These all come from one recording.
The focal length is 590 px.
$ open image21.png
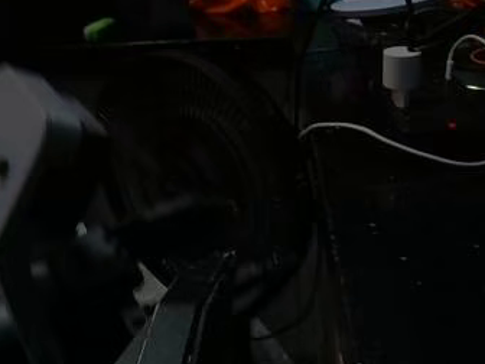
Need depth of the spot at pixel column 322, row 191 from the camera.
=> 44.9 centimetres
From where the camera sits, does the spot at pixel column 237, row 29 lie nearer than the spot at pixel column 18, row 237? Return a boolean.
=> false
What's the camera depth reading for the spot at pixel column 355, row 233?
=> 38.8 centimetres
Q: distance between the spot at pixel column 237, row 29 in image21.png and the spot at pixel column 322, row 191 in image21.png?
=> 66.9 centimetres
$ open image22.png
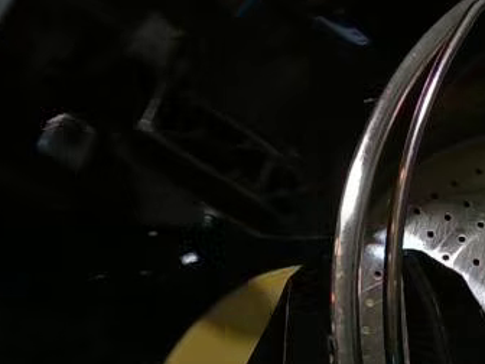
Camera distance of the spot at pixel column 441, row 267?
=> 8.5 centimetres
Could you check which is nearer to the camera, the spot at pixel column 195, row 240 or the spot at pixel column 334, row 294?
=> the spot at pixel column 334, row 294
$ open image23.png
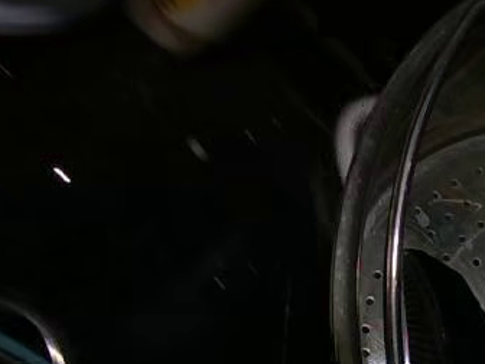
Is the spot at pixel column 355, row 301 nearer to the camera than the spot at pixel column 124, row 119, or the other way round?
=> the spot at pixel column 355, row 301
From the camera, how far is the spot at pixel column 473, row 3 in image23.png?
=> 12.7 centimetres
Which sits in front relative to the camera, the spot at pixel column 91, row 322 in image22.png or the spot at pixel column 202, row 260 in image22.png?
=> the spot at pixel column 91, row 322 in image22.png
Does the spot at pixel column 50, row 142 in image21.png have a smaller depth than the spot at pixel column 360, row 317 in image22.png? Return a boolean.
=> false
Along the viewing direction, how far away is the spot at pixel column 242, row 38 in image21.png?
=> 100.9 centimetres
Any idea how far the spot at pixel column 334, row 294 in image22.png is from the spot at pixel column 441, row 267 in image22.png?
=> 1.8 centimetres
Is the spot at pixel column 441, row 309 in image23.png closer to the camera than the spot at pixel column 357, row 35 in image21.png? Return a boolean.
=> true
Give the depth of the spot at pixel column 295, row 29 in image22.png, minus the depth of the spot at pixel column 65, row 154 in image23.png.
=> 10.8 centimetres
